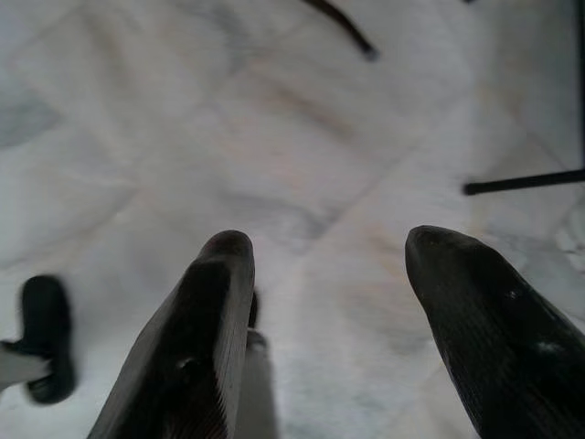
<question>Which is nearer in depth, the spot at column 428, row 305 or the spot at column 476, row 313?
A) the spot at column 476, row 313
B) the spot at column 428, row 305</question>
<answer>A)</answer>
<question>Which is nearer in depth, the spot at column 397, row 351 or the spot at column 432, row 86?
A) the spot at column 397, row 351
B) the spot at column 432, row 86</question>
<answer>A)</answer>
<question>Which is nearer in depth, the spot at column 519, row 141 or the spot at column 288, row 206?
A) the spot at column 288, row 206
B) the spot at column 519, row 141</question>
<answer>A)</answer>
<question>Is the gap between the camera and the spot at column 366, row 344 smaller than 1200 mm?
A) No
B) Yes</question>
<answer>B)</answer>
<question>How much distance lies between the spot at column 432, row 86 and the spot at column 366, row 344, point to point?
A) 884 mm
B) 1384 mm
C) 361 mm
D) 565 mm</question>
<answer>D)</answer>
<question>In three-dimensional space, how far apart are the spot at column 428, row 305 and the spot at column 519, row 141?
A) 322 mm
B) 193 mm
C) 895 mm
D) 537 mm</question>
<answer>C)</answer>
